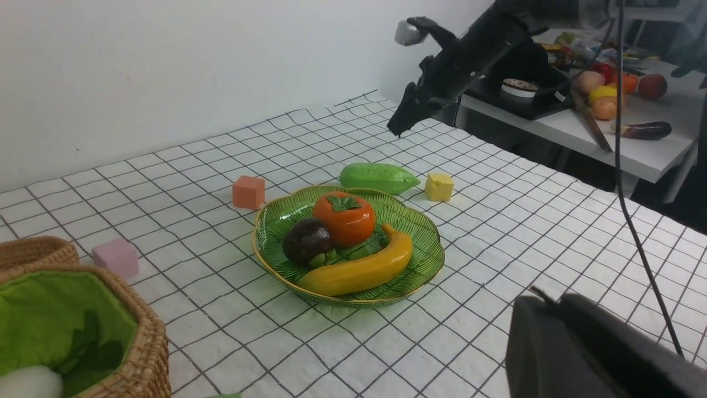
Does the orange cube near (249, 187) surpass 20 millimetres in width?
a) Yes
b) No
a) Yes
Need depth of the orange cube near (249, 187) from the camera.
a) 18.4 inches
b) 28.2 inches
b) 28.2 inches
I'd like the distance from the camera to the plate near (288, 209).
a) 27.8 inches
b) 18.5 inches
a) 27.8 inches
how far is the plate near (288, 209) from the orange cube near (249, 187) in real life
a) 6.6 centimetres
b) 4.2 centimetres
a) 6.6 centimetres
